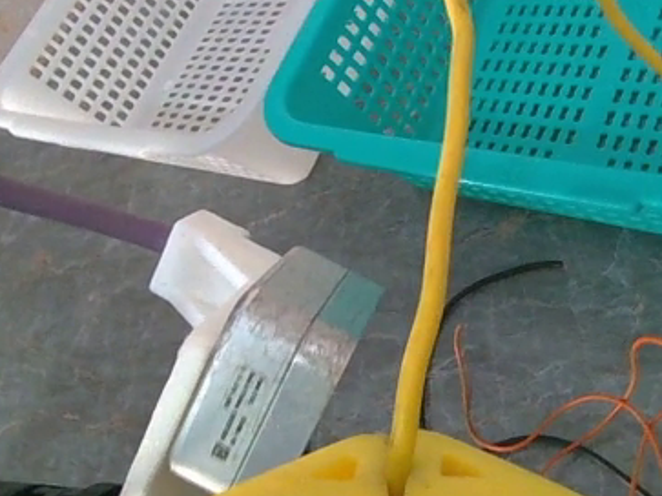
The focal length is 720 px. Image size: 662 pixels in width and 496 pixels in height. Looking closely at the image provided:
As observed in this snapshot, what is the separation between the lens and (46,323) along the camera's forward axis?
542 mm

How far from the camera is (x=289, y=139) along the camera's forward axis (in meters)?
0.345

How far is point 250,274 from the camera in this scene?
154 millimetres

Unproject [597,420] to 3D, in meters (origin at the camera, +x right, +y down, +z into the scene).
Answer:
(0.121, 0.078, 0.317)

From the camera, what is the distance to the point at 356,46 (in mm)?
390

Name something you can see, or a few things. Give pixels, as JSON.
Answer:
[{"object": "yellow cable", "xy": [442, 188]}]

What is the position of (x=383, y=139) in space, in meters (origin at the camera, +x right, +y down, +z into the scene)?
(0.024, -0.048, 0.313)

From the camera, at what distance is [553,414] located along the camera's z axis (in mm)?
327

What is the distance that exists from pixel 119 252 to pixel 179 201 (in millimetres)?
58

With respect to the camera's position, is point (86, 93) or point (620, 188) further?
point (86, 93)

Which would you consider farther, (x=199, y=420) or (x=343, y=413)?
(x=343, y=413)

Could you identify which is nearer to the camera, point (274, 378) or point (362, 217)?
point (274, 378)

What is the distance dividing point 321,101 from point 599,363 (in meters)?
0.192

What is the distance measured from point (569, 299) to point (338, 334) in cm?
24.3

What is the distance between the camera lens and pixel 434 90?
1.422ft

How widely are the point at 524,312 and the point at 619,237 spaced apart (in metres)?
0.061

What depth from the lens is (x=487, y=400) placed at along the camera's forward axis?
348 mm

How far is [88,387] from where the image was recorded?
0.490 m
